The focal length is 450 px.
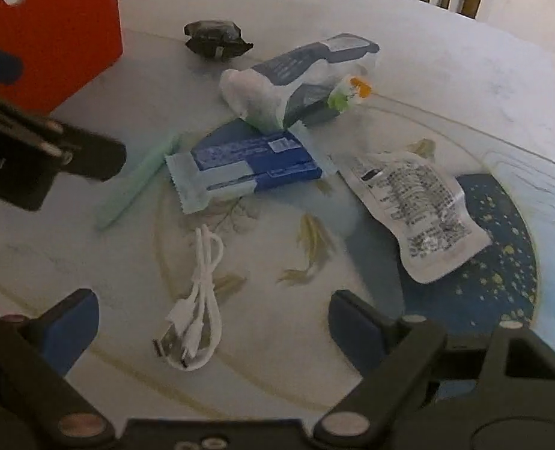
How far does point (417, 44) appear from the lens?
0.45 m

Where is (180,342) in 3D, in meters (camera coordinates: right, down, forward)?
(-0.042, 0.053, 0.192)

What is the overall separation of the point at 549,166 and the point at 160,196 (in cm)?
31.7

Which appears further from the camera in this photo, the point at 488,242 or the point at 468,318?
the point at 488,242

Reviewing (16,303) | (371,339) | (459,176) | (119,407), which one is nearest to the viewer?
(371,339)

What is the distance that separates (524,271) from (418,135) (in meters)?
0.14

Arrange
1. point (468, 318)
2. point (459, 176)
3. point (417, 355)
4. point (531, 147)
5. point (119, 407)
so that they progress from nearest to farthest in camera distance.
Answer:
point (417, 355), point (119, 407), point (468, 318), point (459, 176), point (531, 147)

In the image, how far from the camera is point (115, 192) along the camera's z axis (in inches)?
10.32

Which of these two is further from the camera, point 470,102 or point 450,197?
point 470,102

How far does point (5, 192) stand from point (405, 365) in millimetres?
109

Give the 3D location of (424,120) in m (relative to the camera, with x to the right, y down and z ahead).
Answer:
(0.124, -0.084, 0.351)

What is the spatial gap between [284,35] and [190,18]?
105 mm

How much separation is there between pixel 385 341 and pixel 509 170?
28.1cm

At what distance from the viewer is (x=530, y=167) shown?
0.33 metres

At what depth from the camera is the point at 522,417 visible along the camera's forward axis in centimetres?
5.8

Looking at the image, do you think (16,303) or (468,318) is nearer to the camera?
(16,303)

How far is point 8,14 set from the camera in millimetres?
230

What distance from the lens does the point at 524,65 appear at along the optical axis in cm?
46.2

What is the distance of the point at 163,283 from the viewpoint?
224 mm

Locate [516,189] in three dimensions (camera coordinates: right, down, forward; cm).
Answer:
(18.4, -2.4, 30.7)

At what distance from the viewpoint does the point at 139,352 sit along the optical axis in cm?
19.7

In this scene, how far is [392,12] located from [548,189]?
318 mm

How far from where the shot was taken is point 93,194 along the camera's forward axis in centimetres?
25.9
